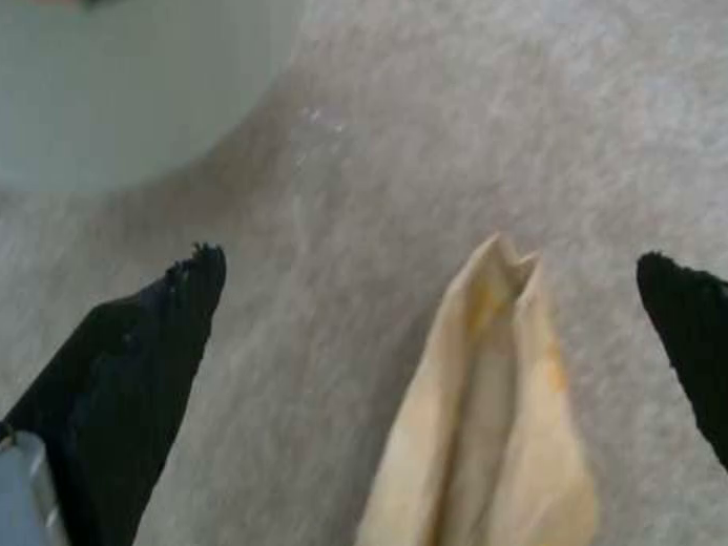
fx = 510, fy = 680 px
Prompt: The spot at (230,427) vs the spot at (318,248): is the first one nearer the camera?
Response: yes

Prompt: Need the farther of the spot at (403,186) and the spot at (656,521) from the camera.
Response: the spot at (403,186)

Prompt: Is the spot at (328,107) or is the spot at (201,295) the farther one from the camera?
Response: the spot at (328,107)

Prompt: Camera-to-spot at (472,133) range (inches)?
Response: 14.0 inches

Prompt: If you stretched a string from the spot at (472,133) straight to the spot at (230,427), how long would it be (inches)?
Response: 8.6 inches

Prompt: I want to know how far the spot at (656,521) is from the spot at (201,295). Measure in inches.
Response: 8.4 inches

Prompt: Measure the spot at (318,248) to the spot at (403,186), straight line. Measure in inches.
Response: 2.6 inches

